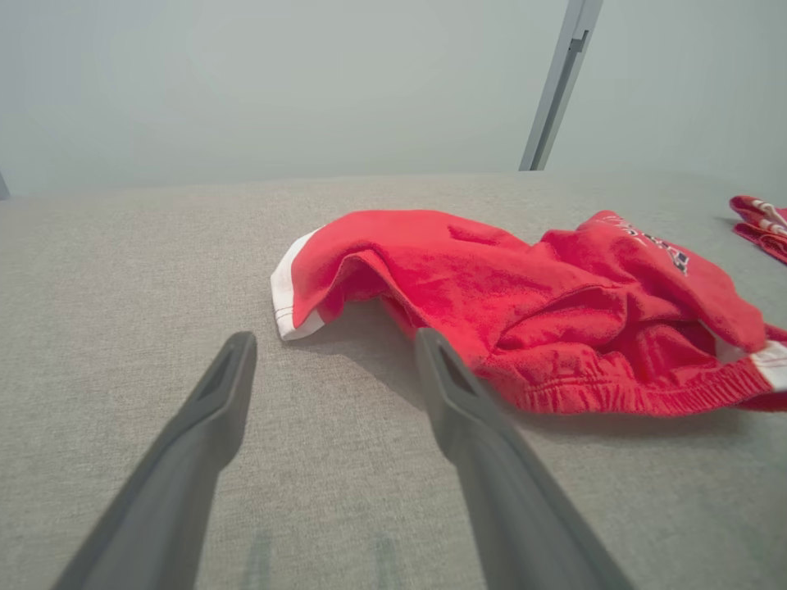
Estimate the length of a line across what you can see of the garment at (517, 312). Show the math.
Physical span ~ 25.9 cm
Edge pixels: (276, 311), (761, 314)
Span in the image = sqrt((761 - 276)**2 + (314 - 311)**2) = 485 px
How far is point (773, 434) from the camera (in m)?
0.205
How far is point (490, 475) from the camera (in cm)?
6.7
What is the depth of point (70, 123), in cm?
61.3
